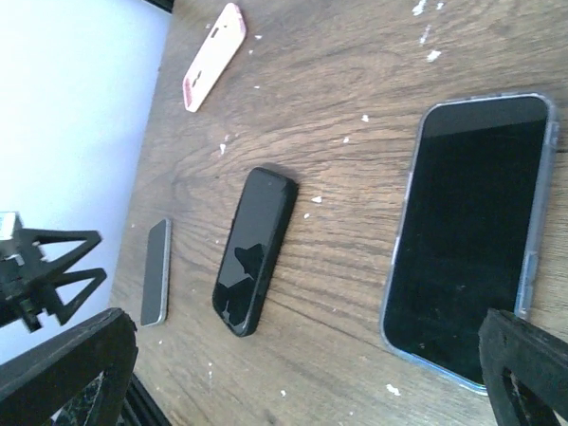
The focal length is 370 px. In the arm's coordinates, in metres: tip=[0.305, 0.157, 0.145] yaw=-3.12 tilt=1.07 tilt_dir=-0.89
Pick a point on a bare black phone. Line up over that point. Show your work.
Bare black phone: at (254, 250)
Going straight down, the gripper lands at: (511, 328)
Offset right in the image ~ -0.205 m
Offset up in the image ~ 0.065 m
Image right, in the arm's axes = (cos(yaw), sin(yaw)) = (cos(-3.12), sin(-3.12)) = (-1.000, -0.022)
Image up, in the arm's axes = (-sin(yaw), cos(yaw)) = (0.022, -1.000)
Move = offset right * image right + offset up * image up = -0.205 * (-1.000, -0.022) + 0.065 * (0.022, -1.000) = (0.206, -0.060) m
Target = tip + move = (0.305, 0.157) + (0.206, -0.060) = (0.511, 0.097) m
Length of the move = sqrt(0.206**2 + (-0.060)**2) = 0.215 m
Lined up before the move (within 0.02 m)? 0.215 >= 0.02, so no
